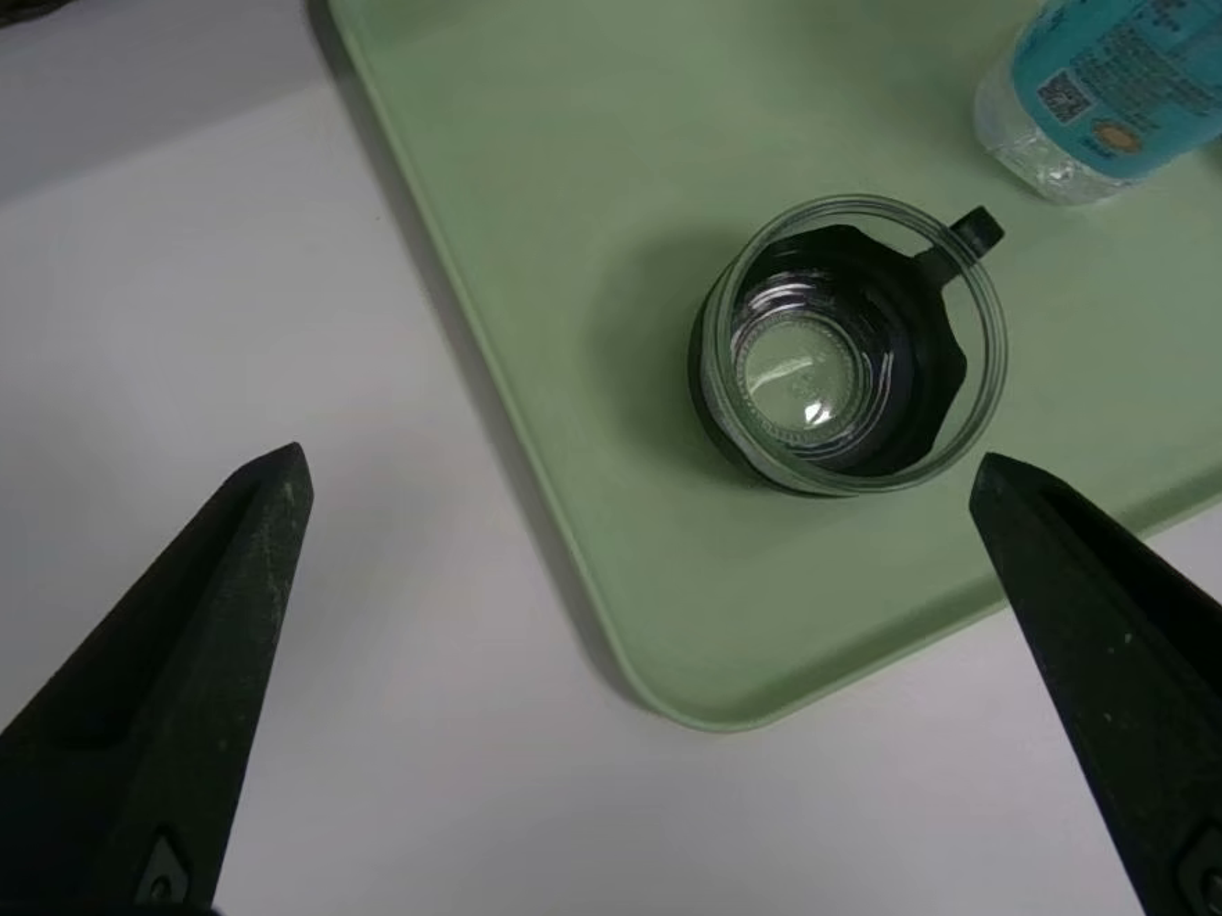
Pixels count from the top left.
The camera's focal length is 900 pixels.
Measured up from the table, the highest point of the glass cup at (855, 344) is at 5 centimetres.
